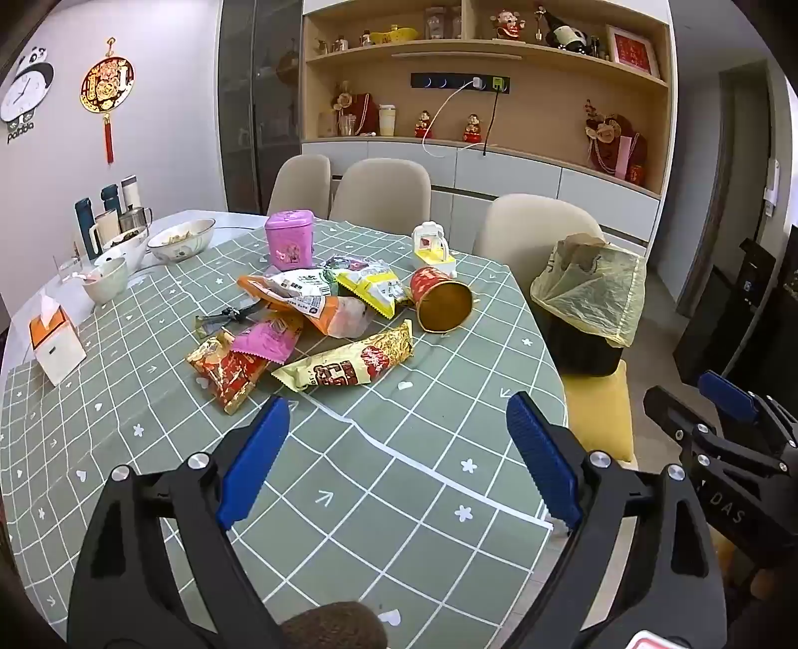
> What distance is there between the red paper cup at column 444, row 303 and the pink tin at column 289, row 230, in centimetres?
roughly 27.9 centimetres
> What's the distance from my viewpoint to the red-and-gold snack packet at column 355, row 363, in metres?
roughly 0.299 metres
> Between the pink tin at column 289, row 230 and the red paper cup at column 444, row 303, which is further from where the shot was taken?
the pink tin
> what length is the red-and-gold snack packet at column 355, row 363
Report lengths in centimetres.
roughly 13.8 centimetres
